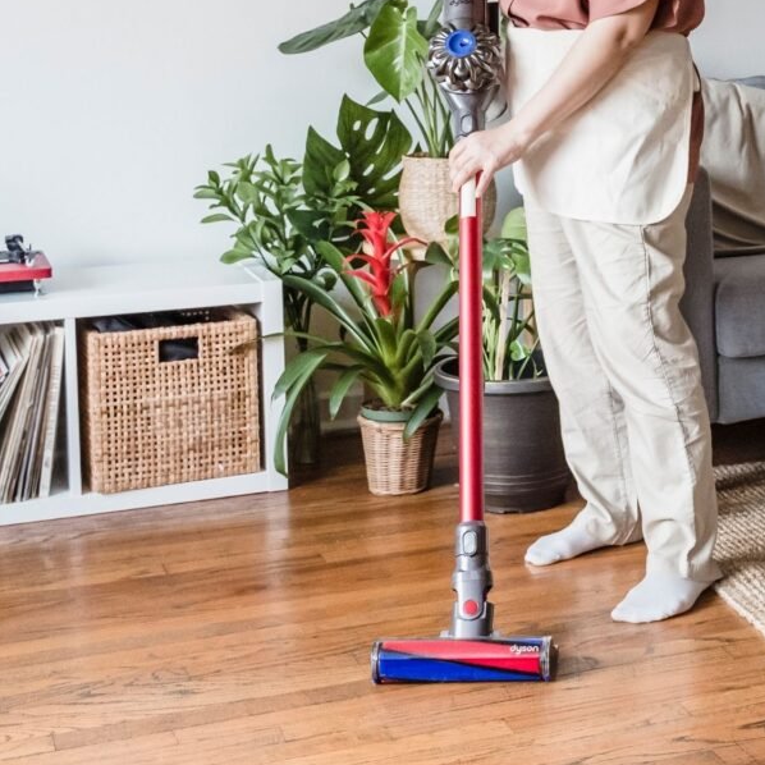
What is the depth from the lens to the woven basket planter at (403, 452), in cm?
267.8
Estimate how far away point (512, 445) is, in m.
2.539
